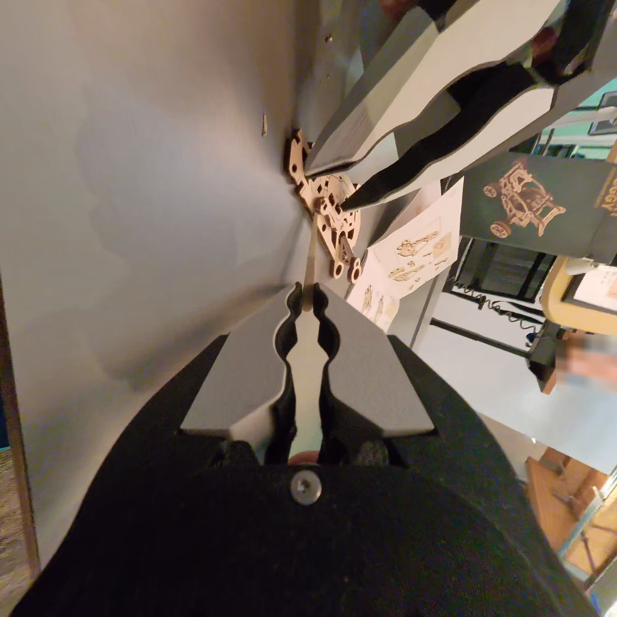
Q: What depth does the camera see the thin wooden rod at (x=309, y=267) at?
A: 14 centimeters
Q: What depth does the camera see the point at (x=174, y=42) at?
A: 7 centimeters
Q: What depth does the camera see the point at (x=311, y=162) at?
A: 12 centimeters
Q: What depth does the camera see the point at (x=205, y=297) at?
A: 11 centimeters
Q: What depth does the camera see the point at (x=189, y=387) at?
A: 7 centimeters
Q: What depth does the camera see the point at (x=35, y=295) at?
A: 7 centimeters
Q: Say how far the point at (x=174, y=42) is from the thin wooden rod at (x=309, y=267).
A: 9 centimeters
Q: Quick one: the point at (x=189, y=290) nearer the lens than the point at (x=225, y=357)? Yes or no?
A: no
